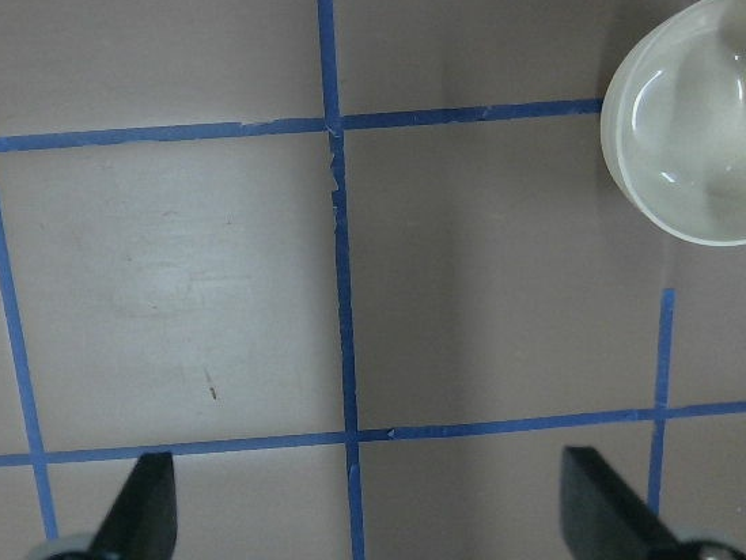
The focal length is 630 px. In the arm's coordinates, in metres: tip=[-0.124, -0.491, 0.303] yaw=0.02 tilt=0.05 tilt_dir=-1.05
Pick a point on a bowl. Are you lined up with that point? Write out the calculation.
Bowl: at (674, 105)
Spot straight below the gripper: (324, 251)
Gap right in the image ≈ 0.241 m
Gap up in the image ≈ 0.097 m
Image right, in the arm's axes = (cos(yaw), sin(yaw)) = (cos(0.02), sin(0.02)) = (1.000, 0.020)
Image up, in the arm's axes = (-sin(yaw), cos(yaw)) = (-0.020, 1.000)
Move = gap right · image right + gap up · image up = 0.241 · (1.000, 0.020) + 0.097 · (-0.020, 1.000) = (0.239, 0.102) m
Target = tip + move = (-0.124, -0.491) + (0.239, 0.102) = (0.115, -0.389) m
Length of the move = √(0.239² + 0.102²) = 0.260 m
Lined up (within 0.02 m)? 0.260 ≥ 0.02, so no
